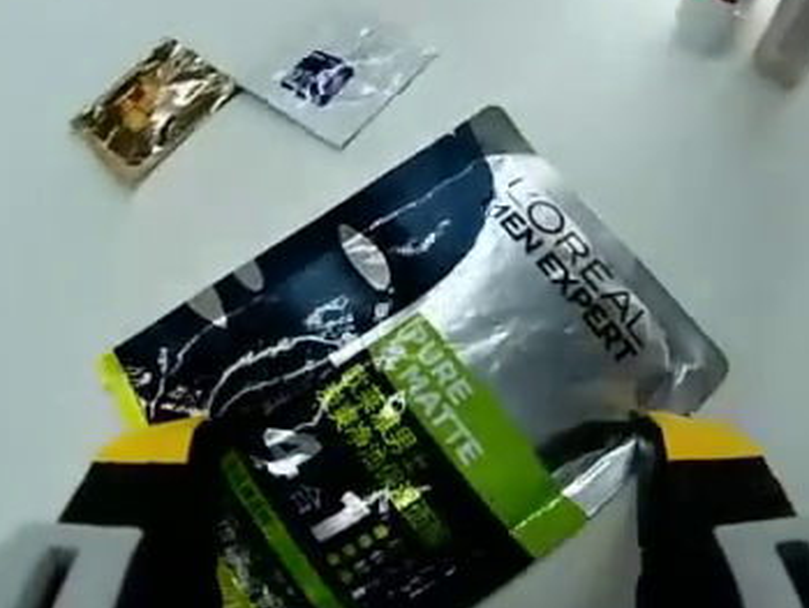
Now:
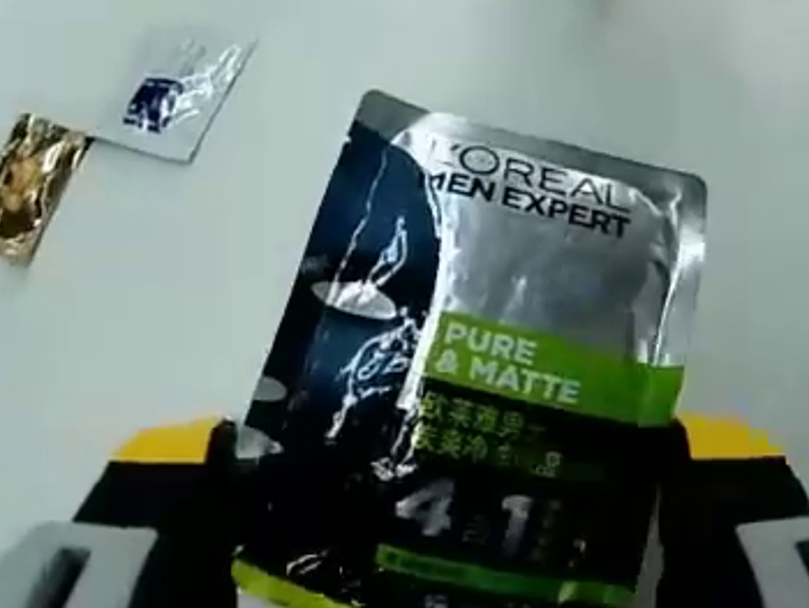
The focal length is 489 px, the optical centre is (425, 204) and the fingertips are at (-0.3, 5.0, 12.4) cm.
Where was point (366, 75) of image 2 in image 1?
[506, 97]
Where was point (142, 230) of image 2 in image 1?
[268, 196]
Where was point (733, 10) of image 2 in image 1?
out of view
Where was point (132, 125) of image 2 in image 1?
[289, 91]
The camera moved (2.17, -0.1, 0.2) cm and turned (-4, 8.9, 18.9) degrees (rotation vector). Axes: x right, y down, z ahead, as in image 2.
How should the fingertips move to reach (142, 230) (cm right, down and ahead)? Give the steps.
Same point in image 1: (268, 196)
Lens distortion: too large to triangulate
Depth: about 14.8 cm
Right of the camera: about -9.8 cm
Down from the camera: about 0.9 cm
Offset = (right, down, depth) - fingertips = (-9.8, 0.9, 14.8) - (-0.3, 5.0, 12.4) = (-9.5, -4.1, 2.4) cm
Between the fingers? no
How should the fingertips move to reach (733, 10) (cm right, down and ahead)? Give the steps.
Same point in image 1: out of view, so can't triangulate
Depth: about 19.3 cm
Right of the camera: about 15.3 cm
Down from the camera: about -9.6 cm
Offset = (right, down, depth) - fingertips = (15.3, -9.6, 19.3) - (-0.3, 5.0, 12.4) = (15.6, -14.6, 6.9) cm
Between the fingers? no
